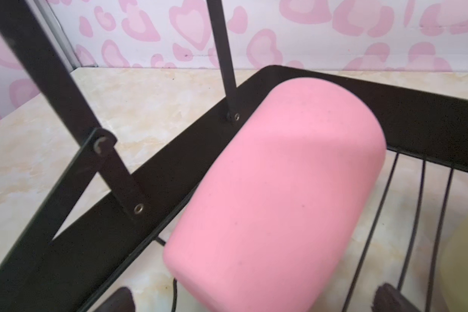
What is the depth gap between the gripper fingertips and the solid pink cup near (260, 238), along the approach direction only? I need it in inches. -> 0.5 in.
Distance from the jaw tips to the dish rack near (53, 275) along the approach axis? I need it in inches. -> 0.9 in.
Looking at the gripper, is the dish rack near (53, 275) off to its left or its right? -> Left.
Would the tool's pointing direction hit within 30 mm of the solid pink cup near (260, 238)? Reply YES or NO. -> YES.
